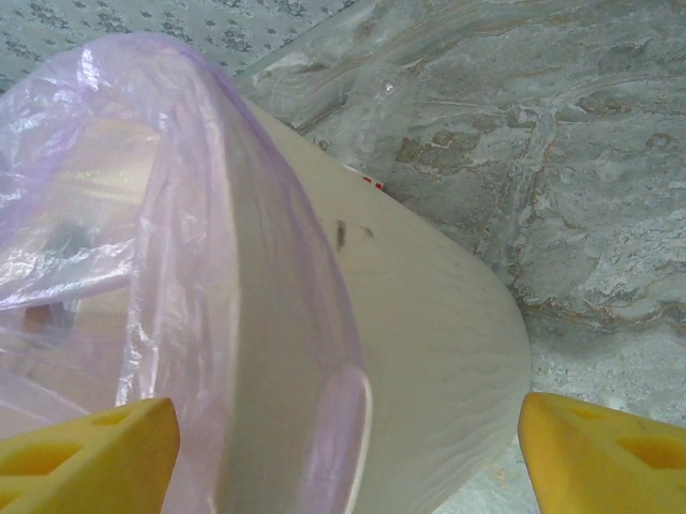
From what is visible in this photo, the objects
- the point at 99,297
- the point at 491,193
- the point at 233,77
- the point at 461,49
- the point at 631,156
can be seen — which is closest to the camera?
the point at 99,297

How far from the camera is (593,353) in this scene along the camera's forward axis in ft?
0.988

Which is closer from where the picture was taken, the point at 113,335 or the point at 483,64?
the point at 113,335

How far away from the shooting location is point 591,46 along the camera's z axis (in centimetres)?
34.0

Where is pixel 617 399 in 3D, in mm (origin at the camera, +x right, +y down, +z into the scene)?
(190, 99, 287)

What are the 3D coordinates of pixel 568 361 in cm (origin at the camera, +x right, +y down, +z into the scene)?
(16.8, 7.8, 31.1)

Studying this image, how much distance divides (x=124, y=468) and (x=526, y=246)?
33.4 centimetres

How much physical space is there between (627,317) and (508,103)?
207 millimetres

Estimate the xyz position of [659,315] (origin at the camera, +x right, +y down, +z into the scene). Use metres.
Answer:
(0.214, 0.039, 0.281)

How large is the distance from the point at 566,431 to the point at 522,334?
0.250 m

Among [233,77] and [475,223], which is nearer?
[475,223]

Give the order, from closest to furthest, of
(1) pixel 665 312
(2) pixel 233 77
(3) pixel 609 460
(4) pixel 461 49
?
(3) pixel 609 460 → (1) pixel 665 312 → (4) pixel 461 49 → (2) pixel 233 77

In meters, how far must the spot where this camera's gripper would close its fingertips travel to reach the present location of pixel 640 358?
0.280

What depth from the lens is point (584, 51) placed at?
1.124ft

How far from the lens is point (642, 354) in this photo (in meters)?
0.283

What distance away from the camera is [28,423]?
0.236m

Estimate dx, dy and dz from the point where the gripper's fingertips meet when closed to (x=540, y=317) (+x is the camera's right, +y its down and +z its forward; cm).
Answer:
(15.4, 1.2, 23.5)

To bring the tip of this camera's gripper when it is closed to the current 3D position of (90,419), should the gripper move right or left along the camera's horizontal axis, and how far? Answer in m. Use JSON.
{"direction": "left", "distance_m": 0.050}

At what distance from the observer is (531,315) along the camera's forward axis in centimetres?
33.3

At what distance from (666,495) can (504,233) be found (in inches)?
12.70

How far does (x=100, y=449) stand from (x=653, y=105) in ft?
1.265

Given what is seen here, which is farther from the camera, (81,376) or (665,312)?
(665,312)

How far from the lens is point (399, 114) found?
453mm

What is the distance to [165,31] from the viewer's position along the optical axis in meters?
0.613

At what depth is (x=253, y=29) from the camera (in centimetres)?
60.7

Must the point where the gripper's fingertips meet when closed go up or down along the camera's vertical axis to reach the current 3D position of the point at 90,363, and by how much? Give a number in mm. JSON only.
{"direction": "down", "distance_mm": 28}

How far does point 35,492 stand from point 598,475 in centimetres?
8.3
